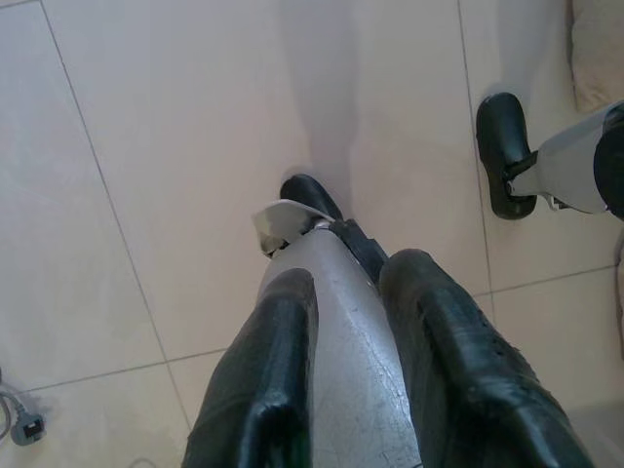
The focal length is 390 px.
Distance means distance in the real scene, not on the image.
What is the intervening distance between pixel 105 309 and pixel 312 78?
1.677ft

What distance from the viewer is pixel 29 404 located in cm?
70.3

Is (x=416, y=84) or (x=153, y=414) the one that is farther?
(x=153, y=414)

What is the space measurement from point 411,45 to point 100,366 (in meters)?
0.739

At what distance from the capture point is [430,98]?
1.945 ft

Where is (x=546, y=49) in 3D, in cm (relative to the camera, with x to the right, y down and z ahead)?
(35.2, -28.4, 57.8)

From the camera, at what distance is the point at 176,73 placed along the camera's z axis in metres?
0.577

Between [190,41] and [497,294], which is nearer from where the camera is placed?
[190,41]

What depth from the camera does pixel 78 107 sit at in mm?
591

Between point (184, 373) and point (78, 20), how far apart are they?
23.02 inches

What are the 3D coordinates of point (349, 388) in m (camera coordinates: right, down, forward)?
(0.011, 0.044, 0.115)

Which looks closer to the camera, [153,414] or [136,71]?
[136,71]

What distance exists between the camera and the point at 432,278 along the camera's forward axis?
0.254 feet

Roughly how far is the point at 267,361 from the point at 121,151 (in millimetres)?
636

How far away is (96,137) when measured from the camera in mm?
600

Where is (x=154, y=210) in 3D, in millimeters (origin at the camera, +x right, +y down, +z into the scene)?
(-253, -45, 629)

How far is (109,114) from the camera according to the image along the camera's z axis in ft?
1.943

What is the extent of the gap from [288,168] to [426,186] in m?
0.223

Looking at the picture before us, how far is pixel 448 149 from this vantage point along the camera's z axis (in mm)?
614

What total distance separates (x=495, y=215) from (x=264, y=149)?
392 mm

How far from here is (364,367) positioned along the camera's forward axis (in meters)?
0.119
